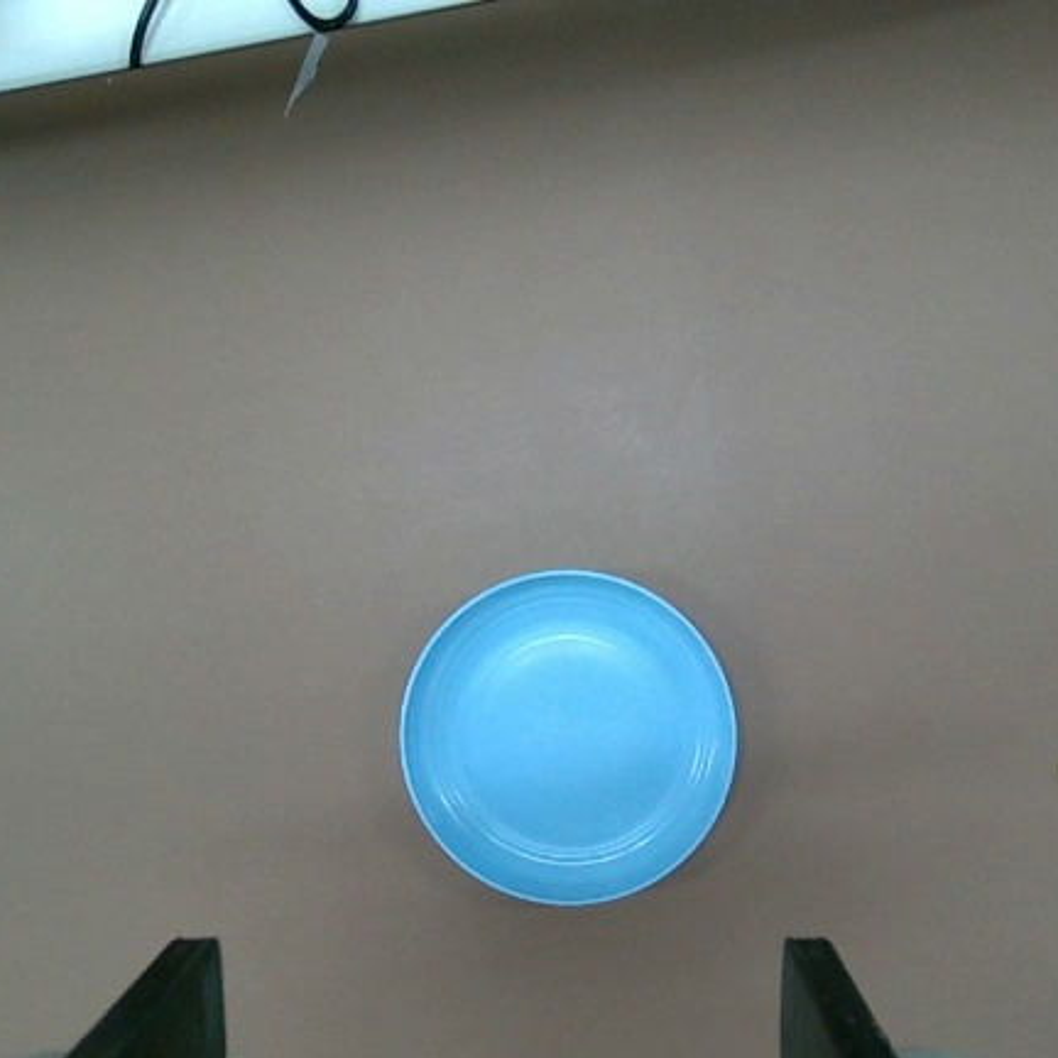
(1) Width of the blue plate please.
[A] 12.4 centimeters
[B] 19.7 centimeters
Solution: B
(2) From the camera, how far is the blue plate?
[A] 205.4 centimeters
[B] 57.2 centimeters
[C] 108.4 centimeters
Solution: B
